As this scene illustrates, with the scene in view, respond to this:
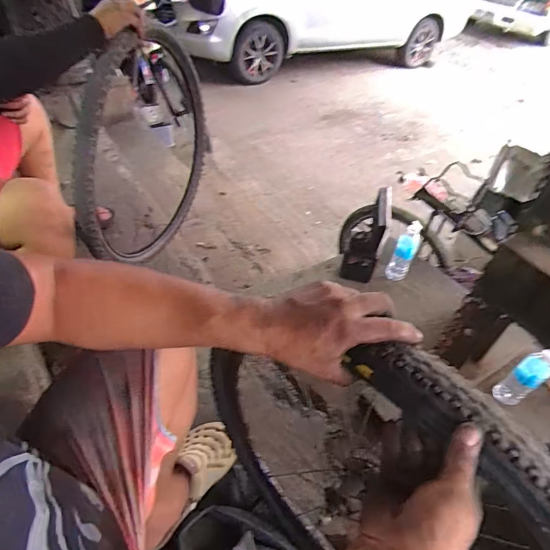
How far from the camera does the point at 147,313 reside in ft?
1.368

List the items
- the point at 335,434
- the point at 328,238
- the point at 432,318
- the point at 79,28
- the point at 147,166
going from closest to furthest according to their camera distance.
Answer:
the point at 79,28
the point at 335,434
the point at 432,318
the point at 147,166
the point at 328,238

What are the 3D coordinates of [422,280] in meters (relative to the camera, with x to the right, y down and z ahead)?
(0.532, 0.018, 1.431)

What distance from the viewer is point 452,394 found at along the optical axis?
1.237ft

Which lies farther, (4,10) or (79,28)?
(4,10)

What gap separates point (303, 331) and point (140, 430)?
0.280m

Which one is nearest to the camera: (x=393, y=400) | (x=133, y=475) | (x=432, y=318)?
(x=393, y=400)

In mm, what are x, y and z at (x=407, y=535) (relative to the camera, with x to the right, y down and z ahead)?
(106, 208, 317)

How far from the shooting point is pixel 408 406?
39.6 centimetres

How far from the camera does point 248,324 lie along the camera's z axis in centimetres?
41.5

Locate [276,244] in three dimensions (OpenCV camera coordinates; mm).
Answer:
(6, -168, 2220)

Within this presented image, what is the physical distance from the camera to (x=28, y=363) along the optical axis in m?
0.808

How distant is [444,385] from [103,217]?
142.6cm

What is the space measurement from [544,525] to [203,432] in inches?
27.69

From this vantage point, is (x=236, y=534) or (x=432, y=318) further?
(x=432, y=318)

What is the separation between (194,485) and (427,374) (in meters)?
0.623

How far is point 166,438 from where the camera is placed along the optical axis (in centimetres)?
57.2

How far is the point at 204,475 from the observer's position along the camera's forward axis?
2.753ft

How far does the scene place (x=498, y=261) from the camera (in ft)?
2.404

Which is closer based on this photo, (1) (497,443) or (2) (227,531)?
(1) (497,443)

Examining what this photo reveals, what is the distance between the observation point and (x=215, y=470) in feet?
2.826

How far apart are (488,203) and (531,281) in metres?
1.986

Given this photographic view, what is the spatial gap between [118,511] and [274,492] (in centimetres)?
43.0
